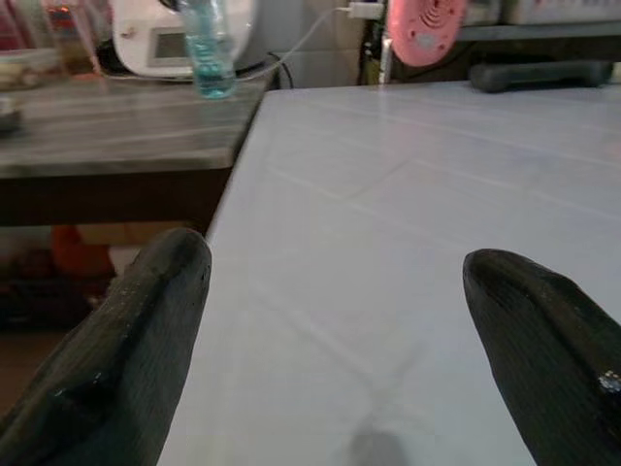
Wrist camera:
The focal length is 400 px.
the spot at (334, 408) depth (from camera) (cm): 14.4
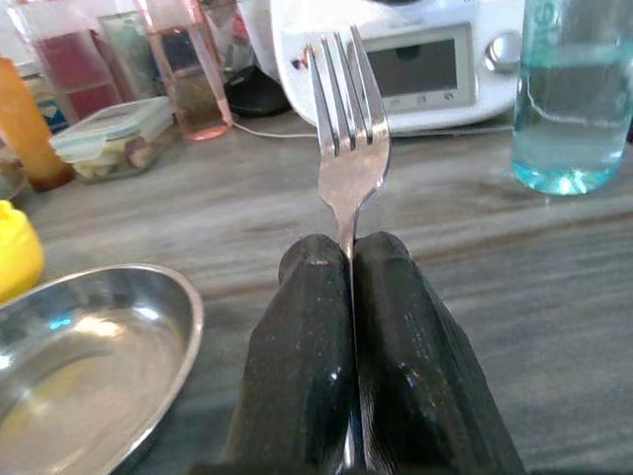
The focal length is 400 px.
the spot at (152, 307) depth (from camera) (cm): 21.7
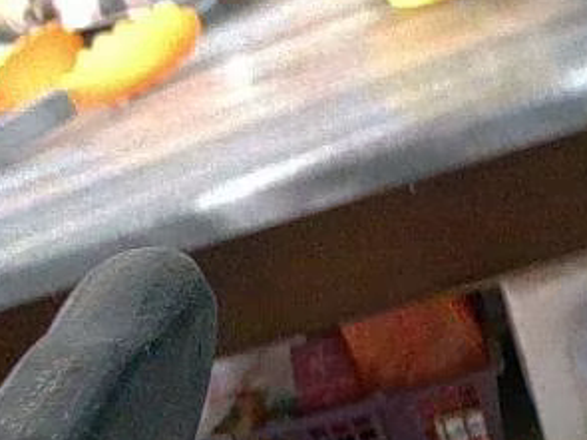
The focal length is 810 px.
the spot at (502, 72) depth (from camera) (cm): 30.3
